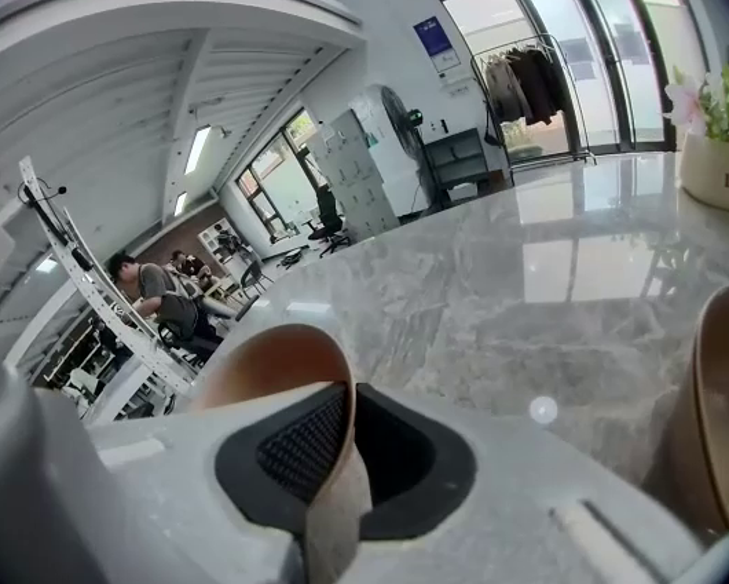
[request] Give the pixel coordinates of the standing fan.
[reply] <400, 120>
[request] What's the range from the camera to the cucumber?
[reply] not in the image
